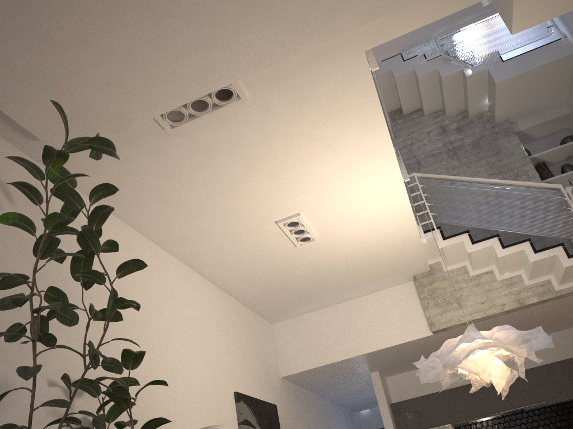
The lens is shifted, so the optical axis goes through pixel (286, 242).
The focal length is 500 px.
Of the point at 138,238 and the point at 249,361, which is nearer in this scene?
the point at 138,238

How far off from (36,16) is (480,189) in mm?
5177

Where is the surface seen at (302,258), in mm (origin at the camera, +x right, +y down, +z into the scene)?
(188, 204, 5856)

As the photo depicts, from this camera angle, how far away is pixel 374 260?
625cm

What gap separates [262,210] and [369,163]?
1.11 m

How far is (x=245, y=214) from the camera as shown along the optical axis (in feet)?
15.8

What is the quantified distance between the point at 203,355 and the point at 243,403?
0.88 m

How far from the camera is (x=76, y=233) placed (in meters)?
3.03

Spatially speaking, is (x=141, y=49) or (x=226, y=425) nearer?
(x=141, y=49)

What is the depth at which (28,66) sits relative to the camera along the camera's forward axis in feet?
9.31

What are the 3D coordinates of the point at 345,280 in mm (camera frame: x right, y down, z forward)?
(790, 515, 6632)

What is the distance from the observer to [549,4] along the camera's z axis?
11.6ft

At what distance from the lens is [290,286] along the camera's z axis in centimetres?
648

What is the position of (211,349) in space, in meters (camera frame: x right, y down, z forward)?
(-0.81, 1.18, 5.39)

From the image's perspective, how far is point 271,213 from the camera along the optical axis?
4.88m

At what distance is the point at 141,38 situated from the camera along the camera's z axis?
2812 millimetres

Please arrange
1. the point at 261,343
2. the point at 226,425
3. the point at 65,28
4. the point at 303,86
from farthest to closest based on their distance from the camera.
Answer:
the point at 261,343, the point at 226,425, the point at 303,86, the point at 65,28

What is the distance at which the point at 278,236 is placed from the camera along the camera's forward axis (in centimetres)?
529

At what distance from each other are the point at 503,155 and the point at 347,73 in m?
4.60

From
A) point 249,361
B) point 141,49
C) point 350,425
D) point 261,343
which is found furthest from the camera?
point 350,425

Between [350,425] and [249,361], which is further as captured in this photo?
[350,425]

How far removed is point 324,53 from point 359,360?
16.3 feet

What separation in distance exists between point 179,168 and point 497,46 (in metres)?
5.14
